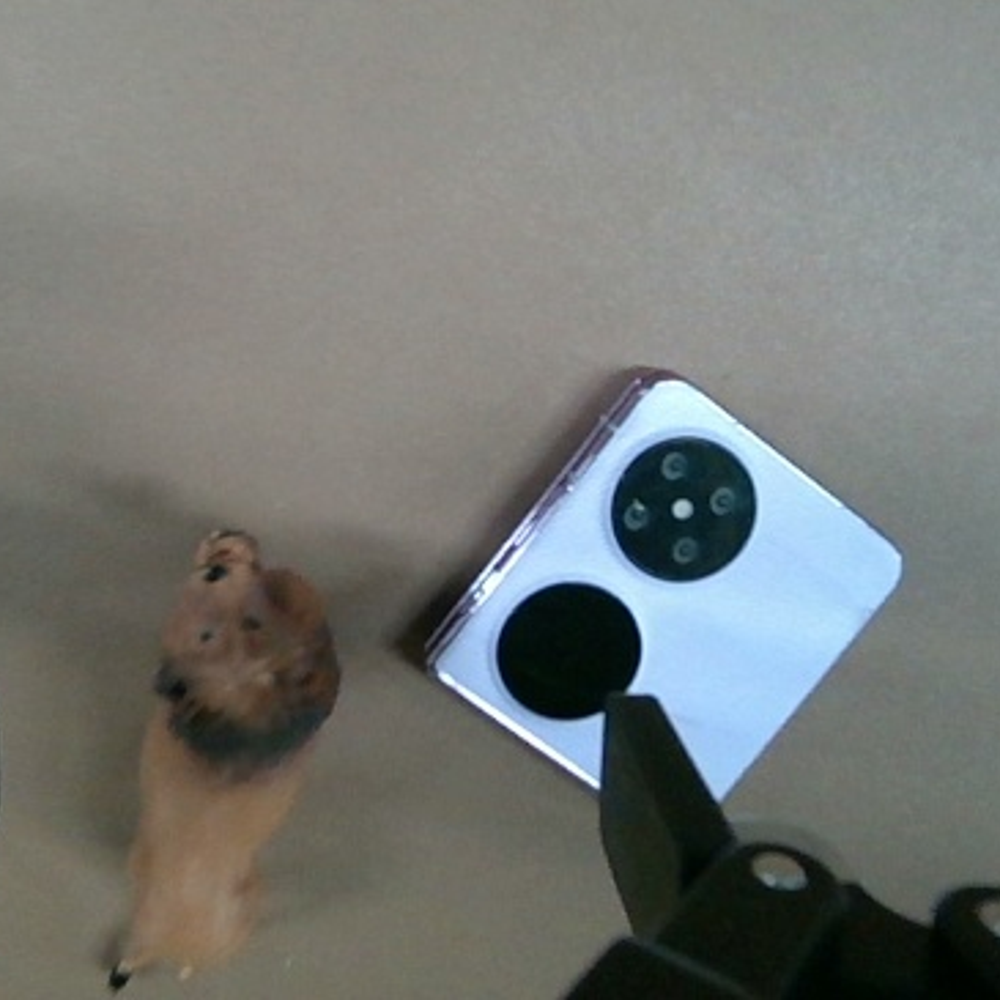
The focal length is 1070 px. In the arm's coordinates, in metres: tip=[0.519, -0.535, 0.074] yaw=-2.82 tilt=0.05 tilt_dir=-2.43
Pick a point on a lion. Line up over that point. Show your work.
Lion: pixel (223, 752)
Going straight down, the gripper lands at: (302, 719)
Error right in the image ≈ -0.014 m
Error up in the image ≈ -0.006 m
Image right, in the arm's axes = (cos(yaw), sin(yaw)) = (cos(-2.82), sin(-2.82)) = (-0.949, -0.316)
Image up, in the arm's axes = (-sin(yaw), cos(yaw)) = (0.316, -0.949)
Move = error right × image right + error up × image up = -0.014 × (-0.949, -0.316) + (-0.006) × (0.316, -0.949) = (0.011, 0.010) m
Goal = tip + move = (0.519, -0.535) + (0.011, 0.010) = (0.530, -0.525) m
Length of the move = √(0.011² + 0.010²) = 0.015 m
Lined up before the move (within 0.02 m)? 0.015 < 0.02, so yes
